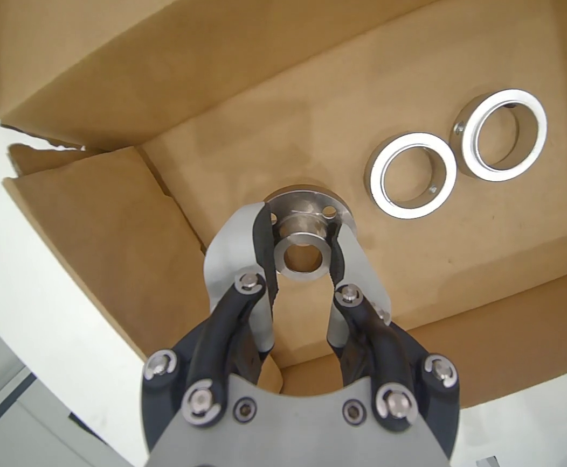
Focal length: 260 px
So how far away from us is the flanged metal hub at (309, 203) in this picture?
131 mm
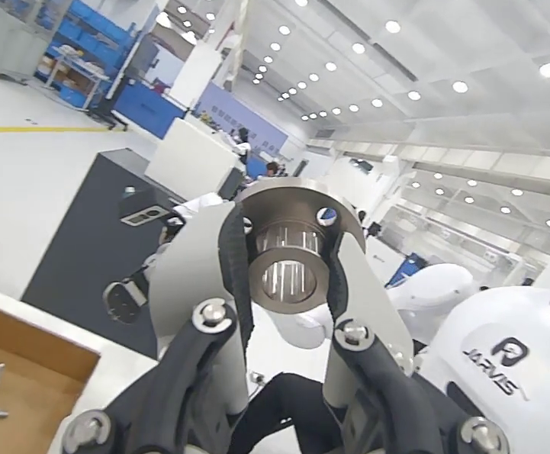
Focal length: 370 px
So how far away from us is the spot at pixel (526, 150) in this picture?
6744 mm
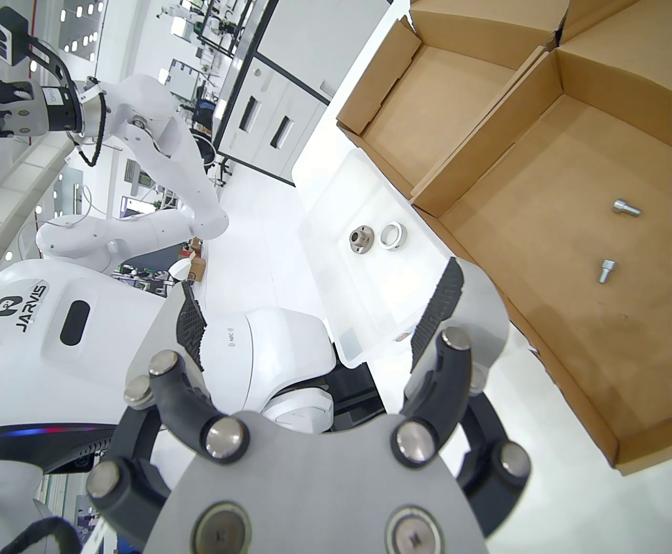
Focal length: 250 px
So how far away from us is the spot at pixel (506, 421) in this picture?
258 mm
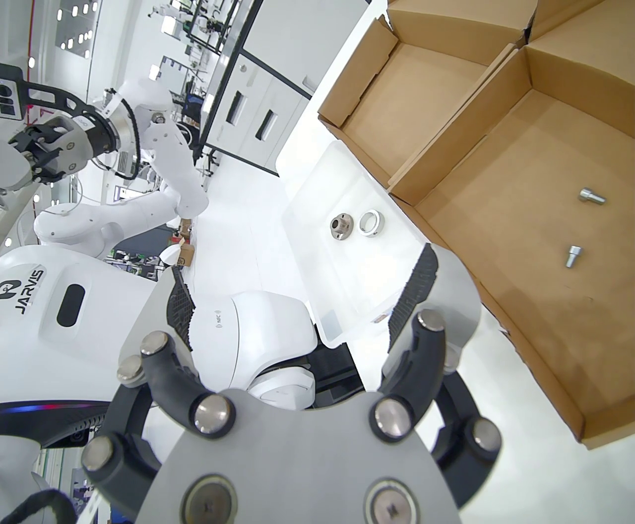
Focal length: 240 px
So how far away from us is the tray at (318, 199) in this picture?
505 mm
